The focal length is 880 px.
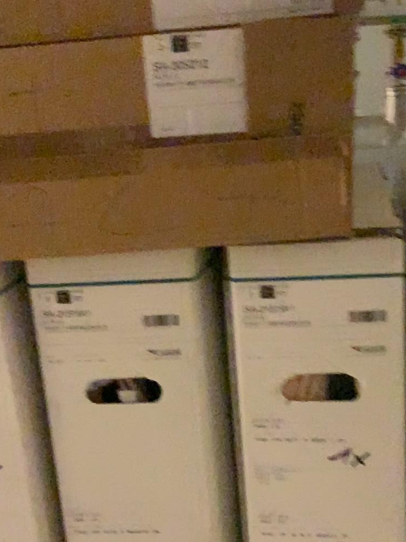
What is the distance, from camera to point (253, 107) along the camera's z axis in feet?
2.86

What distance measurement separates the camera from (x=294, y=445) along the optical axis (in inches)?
40.6

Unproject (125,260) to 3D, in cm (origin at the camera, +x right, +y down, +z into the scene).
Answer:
(-9, -1, 98)

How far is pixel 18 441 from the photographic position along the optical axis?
1062 millimetres

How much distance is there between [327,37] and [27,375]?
1.71 ft

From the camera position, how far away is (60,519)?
43.8 inches

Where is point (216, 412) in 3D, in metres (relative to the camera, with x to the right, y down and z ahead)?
(0.02, 0.17, 1.05)

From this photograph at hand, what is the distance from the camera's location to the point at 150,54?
0.88m

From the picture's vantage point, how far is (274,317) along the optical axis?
3.27 feet

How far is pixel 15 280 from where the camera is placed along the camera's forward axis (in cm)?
103

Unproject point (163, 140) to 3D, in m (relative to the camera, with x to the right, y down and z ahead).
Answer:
(-0.04, -0.13, 0.90)

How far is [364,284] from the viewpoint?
969 mm

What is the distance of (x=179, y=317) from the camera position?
3.31 feet
